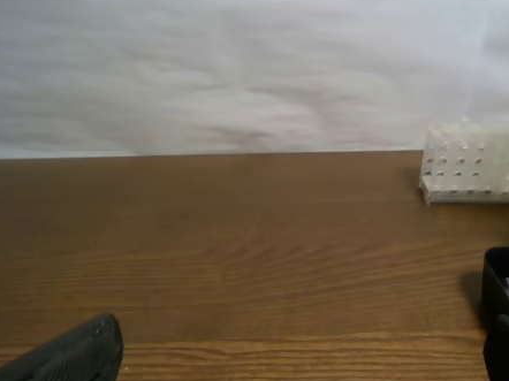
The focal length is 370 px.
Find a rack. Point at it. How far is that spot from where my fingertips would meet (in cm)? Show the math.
Where the fingertips would meet: pixel (302, 337), depth ≈ 9.7 cm
Rack: pixel (502, 165), depth ≈ 46.0 cm
Ahead = object depth - fingertip depth = 46.0 - 9.7 = 36.3 cm
Right of the fingertips ≈ 24.9 cm
Down from the fingertips ≈ -7.9 cm
Total distance = sqrt(ahead^2 + right^2 + down^2) = sqrt(36.3^2 + 24.9^2 + (-7.9)^2) = 44.7 cm
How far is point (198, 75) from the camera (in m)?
0.57
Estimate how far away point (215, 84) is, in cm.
57.9
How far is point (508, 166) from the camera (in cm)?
46.1
